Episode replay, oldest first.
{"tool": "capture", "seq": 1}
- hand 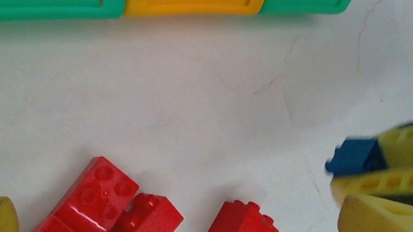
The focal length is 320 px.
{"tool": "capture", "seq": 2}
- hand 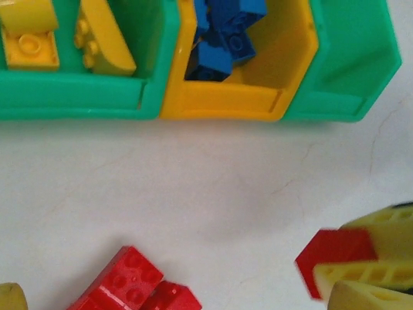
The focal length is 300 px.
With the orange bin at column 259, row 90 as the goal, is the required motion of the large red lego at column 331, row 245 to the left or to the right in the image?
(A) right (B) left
(B)
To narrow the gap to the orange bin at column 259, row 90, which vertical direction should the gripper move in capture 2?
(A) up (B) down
(A)
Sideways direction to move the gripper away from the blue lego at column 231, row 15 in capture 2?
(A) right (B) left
(B)
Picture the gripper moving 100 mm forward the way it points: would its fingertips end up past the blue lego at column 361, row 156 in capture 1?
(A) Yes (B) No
(A)
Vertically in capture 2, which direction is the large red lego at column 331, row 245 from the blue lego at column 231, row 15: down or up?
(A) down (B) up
(A)
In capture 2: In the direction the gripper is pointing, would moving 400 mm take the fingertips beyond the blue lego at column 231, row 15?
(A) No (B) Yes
(B)
